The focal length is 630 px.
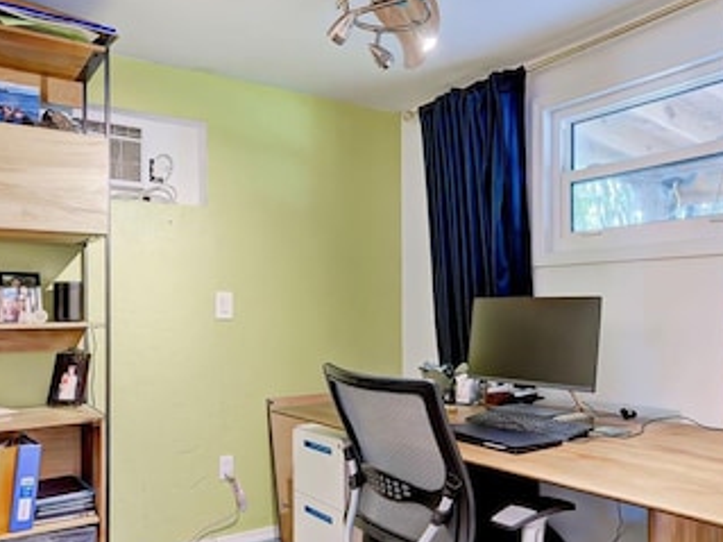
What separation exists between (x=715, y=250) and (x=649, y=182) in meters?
0.40

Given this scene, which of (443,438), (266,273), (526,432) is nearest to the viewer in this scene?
(443,438)

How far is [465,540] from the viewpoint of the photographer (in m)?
1.56

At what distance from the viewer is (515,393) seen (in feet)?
8.39

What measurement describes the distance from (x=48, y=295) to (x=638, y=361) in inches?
88.3

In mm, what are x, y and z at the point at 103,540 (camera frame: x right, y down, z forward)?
(-922, 958, 2152)

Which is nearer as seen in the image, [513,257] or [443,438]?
[443,438]

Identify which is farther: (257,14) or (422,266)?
(422,266)

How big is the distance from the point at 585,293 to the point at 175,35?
1925mm

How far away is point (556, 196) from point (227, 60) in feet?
5.02

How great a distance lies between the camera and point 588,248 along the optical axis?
8.60 feet

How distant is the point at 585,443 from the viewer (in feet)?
6.24

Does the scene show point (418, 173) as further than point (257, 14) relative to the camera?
Yes

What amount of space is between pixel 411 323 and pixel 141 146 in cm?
167

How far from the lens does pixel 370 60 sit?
2781 mm

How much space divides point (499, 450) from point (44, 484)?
167 centimetres

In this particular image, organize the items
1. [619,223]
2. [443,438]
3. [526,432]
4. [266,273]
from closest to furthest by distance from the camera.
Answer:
[443,438] < [526,432] < [619,223] < [266,273]

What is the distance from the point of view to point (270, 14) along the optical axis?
91.1 inches

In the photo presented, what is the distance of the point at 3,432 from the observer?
83.2 inches

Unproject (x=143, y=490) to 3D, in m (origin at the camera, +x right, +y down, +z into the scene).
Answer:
(-0.95, 0.96, 2.65)

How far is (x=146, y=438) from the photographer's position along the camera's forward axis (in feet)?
8.75

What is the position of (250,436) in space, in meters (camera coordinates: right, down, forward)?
(-0.54, 0.79, 2.96)

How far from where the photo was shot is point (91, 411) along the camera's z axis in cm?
221
